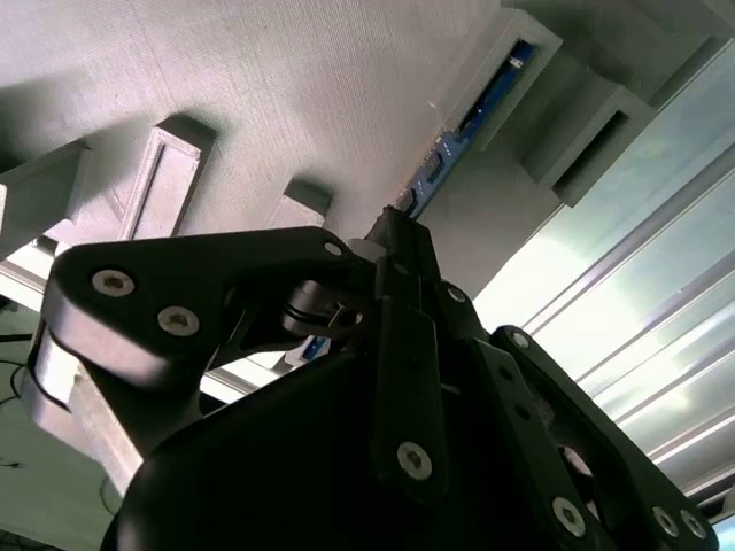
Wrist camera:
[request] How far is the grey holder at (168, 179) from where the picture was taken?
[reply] 16.1 centimeters
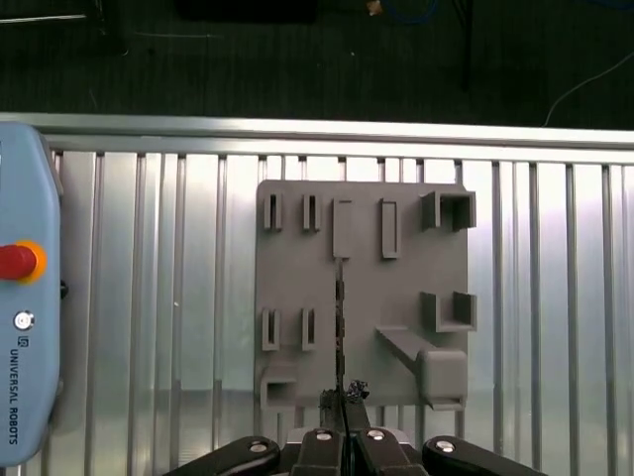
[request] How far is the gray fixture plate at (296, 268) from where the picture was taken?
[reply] 37.8 centimeters
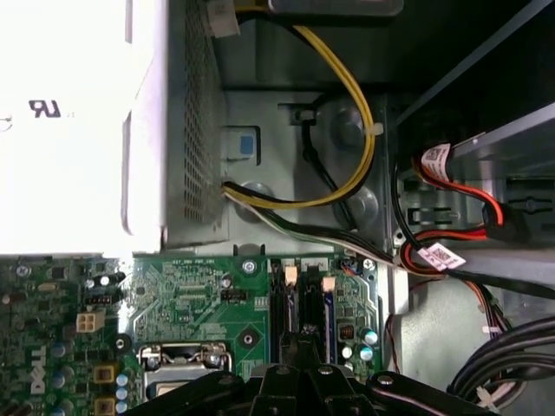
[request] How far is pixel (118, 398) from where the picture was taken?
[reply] 19.2 centimeters
